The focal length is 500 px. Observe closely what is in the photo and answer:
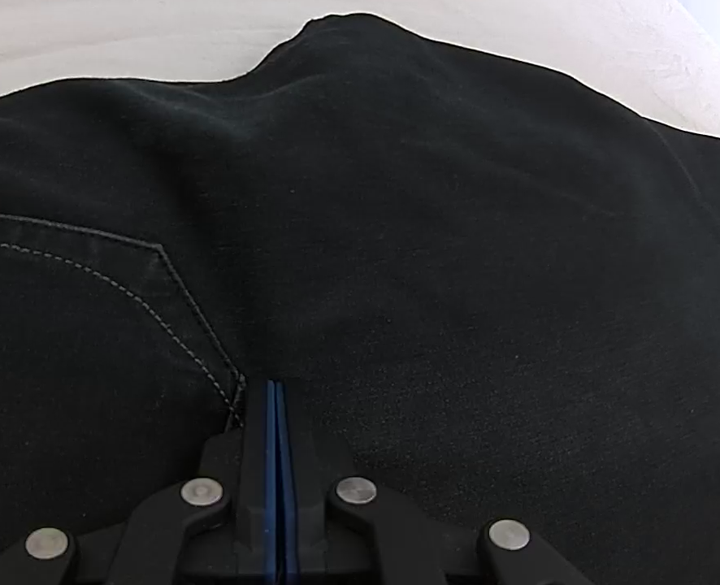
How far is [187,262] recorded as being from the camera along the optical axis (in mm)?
132

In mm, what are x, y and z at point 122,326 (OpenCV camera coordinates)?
(-61, 10, 120)

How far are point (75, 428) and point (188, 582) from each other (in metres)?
0.059

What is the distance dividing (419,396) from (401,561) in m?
0.074

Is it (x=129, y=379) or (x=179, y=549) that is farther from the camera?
(x=129, y=379)

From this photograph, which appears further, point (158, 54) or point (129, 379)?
point (158, 54)

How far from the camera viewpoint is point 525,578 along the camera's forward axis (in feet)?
0.223

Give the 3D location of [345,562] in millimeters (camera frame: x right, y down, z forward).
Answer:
(0, 45, 74)

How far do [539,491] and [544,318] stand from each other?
0.189 ft

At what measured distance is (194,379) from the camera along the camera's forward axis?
0.393 ft

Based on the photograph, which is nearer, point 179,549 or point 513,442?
point 179,549

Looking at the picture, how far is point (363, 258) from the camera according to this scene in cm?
14.9

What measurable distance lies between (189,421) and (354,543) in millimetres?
56

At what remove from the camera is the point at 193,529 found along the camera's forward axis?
73 mm

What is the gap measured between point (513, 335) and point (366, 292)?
5.2 cm

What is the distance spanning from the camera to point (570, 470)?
0.145 m

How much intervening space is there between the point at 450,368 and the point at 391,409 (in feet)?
0.075

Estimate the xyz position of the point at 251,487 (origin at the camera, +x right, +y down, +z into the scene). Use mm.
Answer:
(-18, 36, 84)

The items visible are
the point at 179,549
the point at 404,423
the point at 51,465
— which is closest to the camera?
the point at 179,549

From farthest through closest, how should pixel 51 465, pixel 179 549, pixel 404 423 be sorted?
pixel 404 423
pixel 51 465
pixel 179 549

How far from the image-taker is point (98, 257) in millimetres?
124

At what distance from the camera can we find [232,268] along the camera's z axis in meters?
0.134

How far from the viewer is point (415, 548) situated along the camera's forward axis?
0.240 feet
